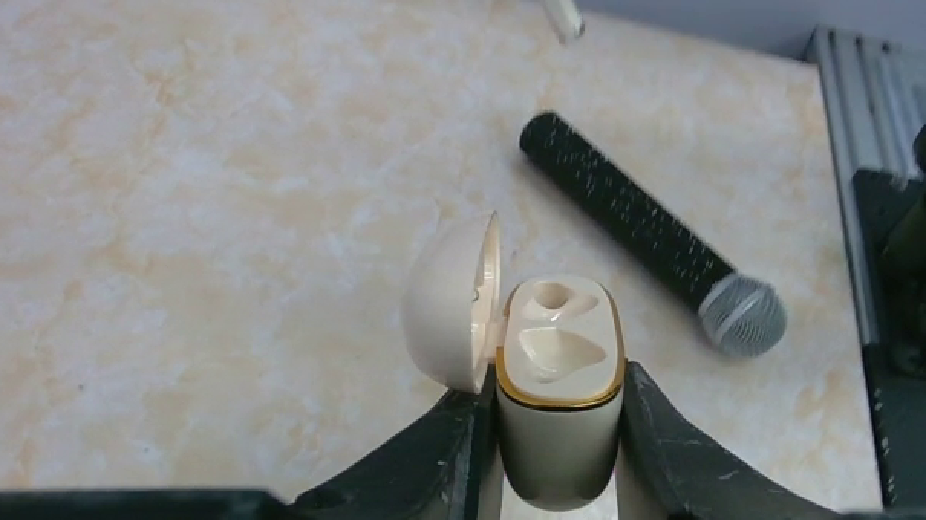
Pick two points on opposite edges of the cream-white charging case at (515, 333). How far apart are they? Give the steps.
Real span ≈ 5.0 cm
Edges: (439, 235), (614, 459)
Apparent span = √((614 − 439)² + (459 − 235)²) = 284 px
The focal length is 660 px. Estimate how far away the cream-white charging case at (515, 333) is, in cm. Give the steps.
Depth = focal length × real span / apparent span = 660 × 5.0 / 284 = 11.6 cm
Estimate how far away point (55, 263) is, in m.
0.39
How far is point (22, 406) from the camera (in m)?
0.34
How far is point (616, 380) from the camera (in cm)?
11.2
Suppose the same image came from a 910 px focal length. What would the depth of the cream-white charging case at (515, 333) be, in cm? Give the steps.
Depth = focal length × real span / apparent span = 910 × 5.0 / 284 = 16.0 cm
